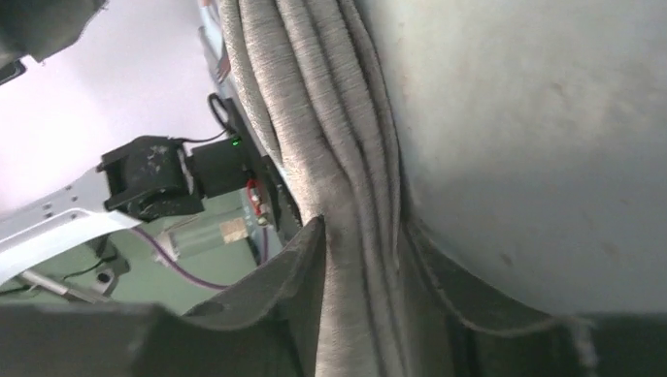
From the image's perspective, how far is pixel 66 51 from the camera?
651 mm

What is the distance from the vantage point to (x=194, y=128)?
818 mm

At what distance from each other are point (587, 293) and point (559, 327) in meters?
0.063

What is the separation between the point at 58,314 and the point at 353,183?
111mm

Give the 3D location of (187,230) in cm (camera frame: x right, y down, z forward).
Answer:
(-28.6, 8.2, 85.3)

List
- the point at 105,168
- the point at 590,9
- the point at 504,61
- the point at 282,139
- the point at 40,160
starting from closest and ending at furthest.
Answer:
the point at 590,9 → the point at 504,61 → the point at 282,139 → the point at 105,168 → the point at 40,160

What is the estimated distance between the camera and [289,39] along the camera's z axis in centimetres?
14.2

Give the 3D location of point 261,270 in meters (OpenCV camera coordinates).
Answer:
(-0.016, 0.019, 0.097)

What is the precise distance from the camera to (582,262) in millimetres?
82

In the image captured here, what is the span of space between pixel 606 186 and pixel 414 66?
0.064m

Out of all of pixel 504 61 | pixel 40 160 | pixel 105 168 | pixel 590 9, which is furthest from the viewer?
pixel 40 160

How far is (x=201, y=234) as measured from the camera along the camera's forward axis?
86.3 cm

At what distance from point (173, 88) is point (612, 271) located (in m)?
0.777

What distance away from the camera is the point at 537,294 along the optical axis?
0.099m

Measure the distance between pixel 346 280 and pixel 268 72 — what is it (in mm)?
76

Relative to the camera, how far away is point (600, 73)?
0.213 ft

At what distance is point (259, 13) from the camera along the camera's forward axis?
0.143 m

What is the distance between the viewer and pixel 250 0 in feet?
0.470

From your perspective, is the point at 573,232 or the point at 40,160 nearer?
the point at 573,232

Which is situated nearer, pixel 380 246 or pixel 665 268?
pixel 665 268

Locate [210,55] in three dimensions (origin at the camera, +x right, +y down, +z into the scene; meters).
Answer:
(-0.195, -0.212, 0.676)

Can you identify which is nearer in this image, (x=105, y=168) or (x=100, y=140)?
(x=105, y=168)

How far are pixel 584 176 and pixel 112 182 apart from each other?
0.468 m
